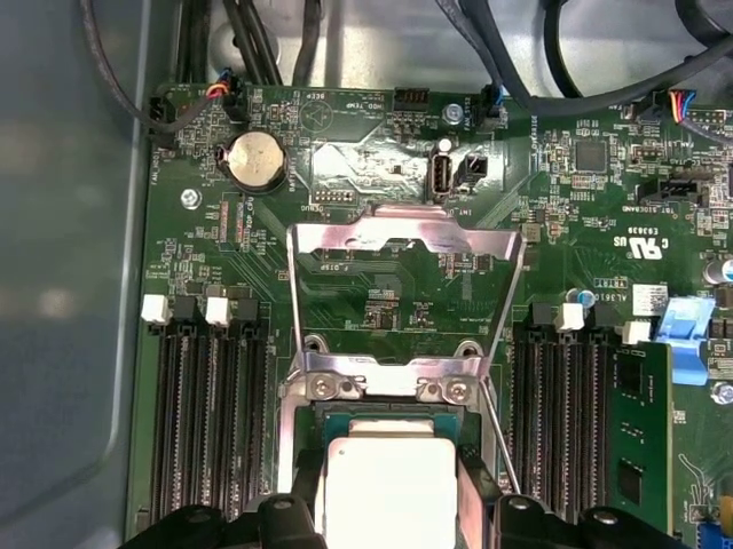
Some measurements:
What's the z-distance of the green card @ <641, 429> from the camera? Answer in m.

0.139

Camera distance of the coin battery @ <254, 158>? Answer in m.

0.160

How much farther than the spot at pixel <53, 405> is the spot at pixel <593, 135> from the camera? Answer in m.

0.047

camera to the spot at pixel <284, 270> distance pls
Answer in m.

0.163

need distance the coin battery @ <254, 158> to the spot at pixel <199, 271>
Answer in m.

0.045

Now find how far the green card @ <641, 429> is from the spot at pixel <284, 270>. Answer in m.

0.127

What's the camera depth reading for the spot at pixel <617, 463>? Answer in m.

0.149

